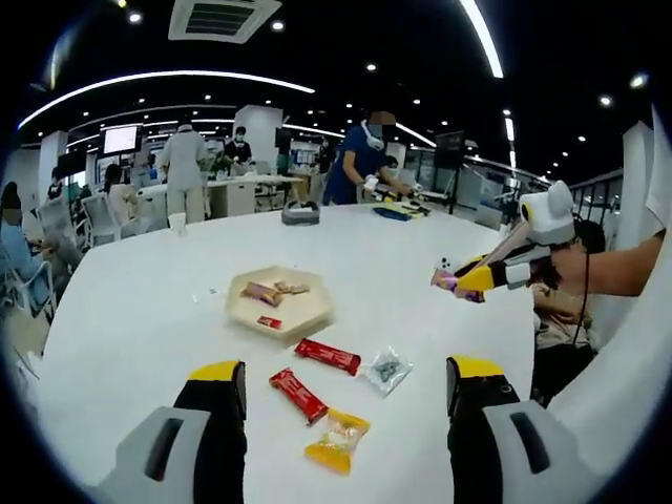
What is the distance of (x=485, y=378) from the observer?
7.3 cm

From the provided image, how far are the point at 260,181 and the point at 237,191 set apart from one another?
38.0cm

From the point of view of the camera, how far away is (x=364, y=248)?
2.477 ft

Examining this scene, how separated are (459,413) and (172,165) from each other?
234.9 centimetres

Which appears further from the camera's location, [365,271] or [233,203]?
[233,203]

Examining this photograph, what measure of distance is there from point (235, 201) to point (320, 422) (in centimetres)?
281.7

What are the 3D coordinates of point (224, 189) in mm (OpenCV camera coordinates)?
(-1483, -861, 2431)

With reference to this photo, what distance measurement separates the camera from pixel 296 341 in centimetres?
33.1

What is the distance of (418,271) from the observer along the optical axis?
2.071 ft

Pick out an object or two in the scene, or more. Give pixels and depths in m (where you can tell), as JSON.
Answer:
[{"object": "beige hexagonal tray", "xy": [315, 311]}, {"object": "red wrapped bars", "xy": [327, 355], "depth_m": 0.298}]

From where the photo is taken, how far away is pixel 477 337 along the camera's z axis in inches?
14.48

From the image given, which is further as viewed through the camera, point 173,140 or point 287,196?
point 287,196

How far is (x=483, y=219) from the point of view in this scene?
14.239ft

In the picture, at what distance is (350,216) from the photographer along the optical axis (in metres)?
1.150

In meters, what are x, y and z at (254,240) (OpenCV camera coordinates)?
(-0.290, -0.056, 0.699)

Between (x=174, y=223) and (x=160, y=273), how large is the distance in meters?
0.294

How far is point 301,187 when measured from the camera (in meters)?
4.254

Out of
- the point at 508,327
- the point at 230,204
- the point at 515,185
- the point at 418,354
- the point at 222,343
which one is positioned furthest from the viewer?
the point at 515,185
